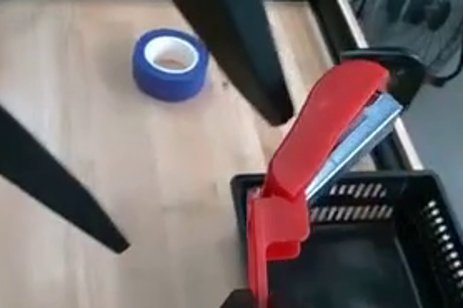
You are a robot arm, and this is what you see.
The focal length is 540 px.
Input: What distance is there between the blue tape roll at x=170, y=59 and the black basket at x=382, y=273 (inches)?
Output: Straight line: 9.7 in.
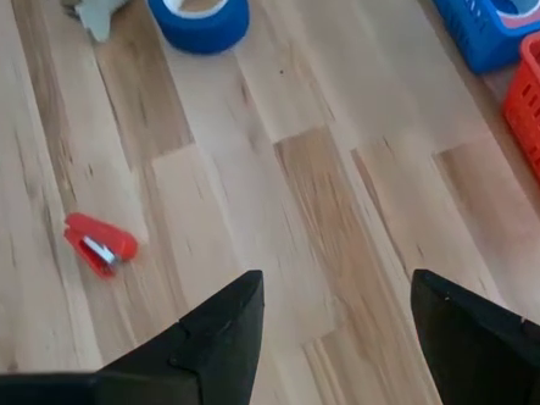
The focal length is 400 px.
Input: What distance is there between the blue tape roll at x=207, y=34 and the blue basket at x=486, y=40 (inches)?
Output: Straight line: 6.6 in.
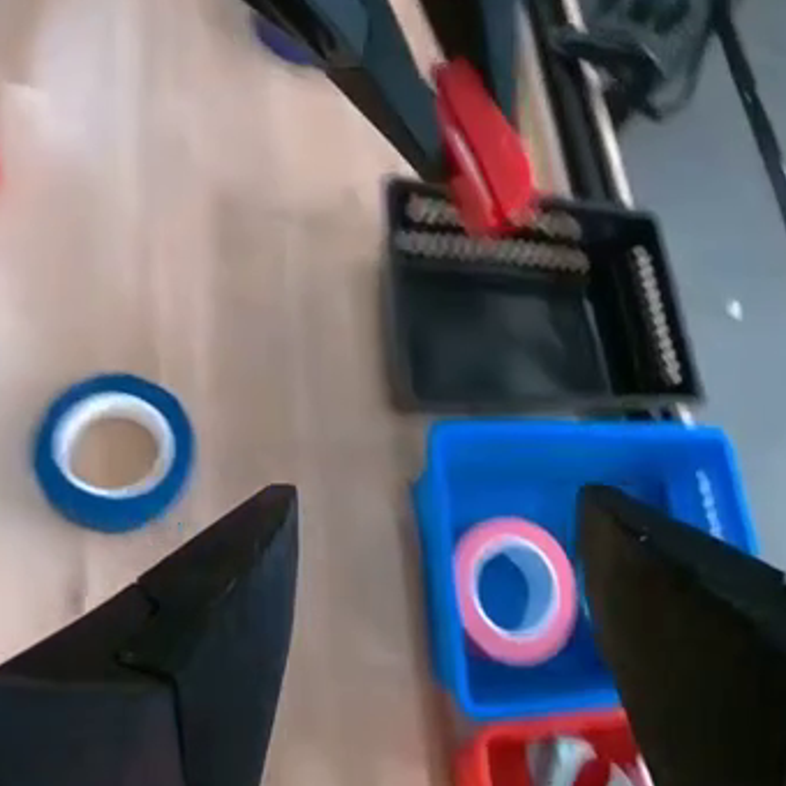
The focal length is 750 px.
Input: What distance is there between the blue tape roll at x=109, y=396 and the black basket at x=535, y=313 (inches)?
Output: Straight line: 9.0 in.
